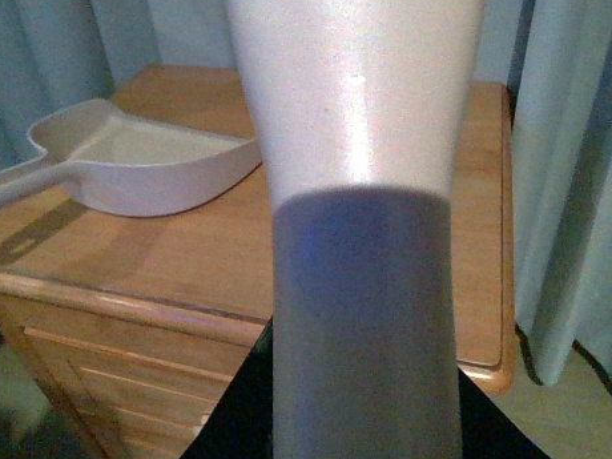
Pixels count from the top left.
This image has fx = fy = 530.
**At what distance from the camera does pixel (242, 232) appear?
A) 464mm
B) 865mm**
A

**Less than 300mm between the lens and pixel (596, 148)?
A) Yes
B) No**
B

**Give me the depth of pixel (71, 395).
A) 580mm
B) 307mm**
A

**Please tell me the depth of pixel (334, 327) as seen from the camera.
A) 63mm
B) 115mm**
A

